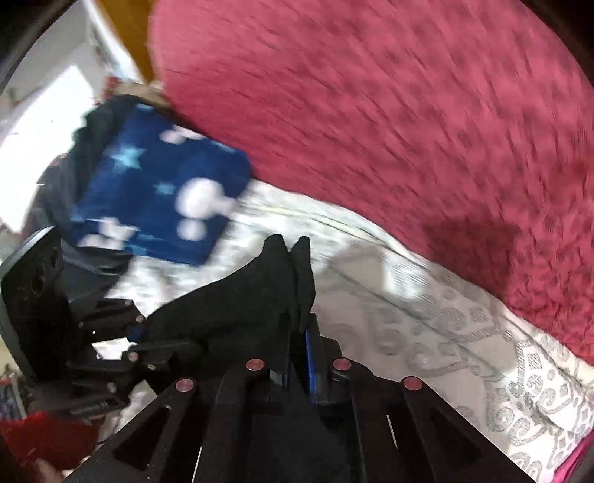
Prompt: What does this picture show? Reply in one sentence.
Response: A black gripper is pinching a piece of black cloth above a pale patterned sheet, with a fuzzy pinkish-red covering beside it.

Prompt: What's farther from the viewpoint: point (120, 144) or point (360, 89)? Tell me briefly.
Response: Point (120, 144) is further.

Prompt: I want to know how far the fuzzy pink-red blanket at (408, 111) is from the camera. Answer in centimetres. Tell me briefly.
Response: Approximately 12.0 centimeters.

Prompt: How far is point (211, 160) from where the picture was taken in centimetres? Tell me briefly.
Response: Point (211, 160) sits about 33.0 centimeters away.

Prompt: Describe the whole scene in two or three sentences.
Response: A dark gripper reaches in from the bottom of the view and holds up a bunched piece of black cloth. Beneath it lies a whitish fabric with a grey paisley-like pattern, next to a large textured pinkish-red covering. In the blurry background on the left there is a navy blue cloth with white shapes and light blue stars, near some dark material and a bright area.

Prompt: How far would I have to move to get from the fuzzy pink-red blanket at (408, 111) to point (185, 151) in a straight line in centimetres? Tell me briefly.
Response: Roughly 34.1 centimeters.

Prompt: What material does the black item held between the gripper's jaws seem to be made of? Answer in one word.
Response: Fabric

